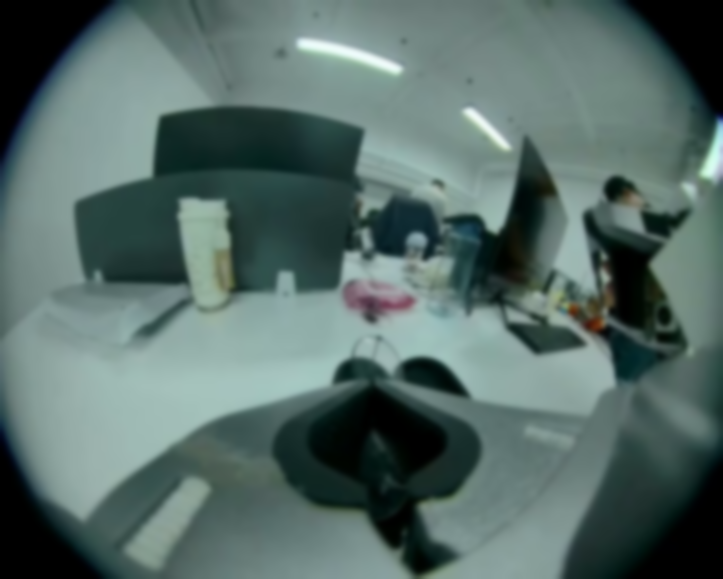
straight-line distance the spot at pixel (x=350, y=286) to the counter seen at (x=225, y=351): 283 millimetres
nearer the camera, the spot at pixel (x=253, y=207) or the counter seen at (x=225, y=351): the counter seen at (x=225, y=351)
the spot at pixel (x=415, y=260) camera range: 733 millimetres
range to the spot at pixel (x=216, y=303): 251 millimetres
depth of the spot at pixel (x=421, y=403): 74 millimetres
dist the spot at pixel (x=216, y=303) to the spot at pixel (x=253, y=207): 191 millimetres
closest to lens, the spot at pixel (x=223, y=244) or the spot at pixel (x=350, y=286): the spot at pixel (x=223, y=244)
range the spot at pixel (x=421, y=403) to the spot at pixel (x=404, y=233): 1129 millimetres
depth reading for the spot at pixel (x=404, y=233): 1083 millimetres
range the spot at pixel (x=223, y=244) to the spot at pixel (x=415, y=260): 684 millimetres
